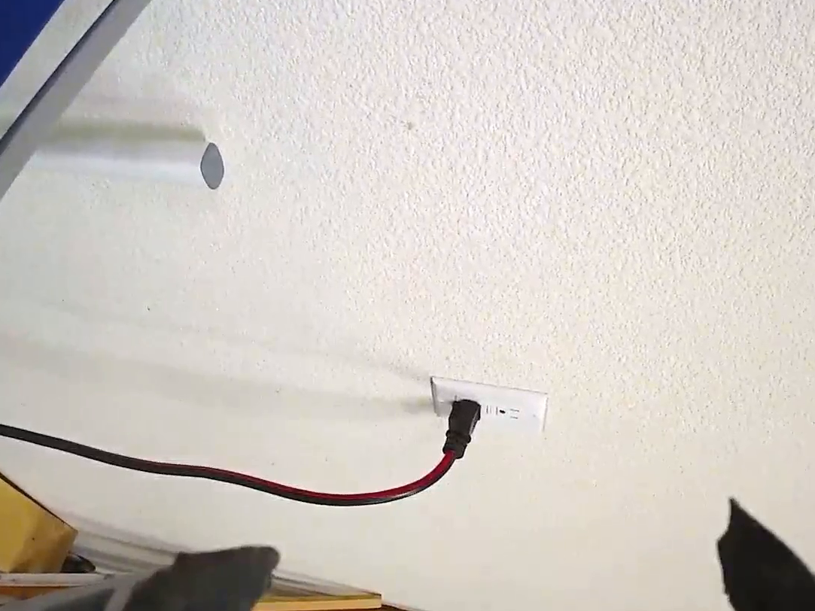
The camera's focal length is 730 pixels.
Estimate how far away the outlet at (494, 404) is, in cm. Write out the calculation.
Actual span ~ 11.6 cm
Edge pixels: (431, 394), (546, 414)
Span in the image = sqrt((546 - 431)**2 + (414 - 394)**2) = 117 px
Depth = focal length * actual span / span in the image = 730 * 11.6 / 117 = 72.4 cm
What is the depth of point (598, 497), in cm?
85.6
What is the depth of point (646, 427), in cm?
70.8
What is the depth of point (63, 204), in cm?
58.0
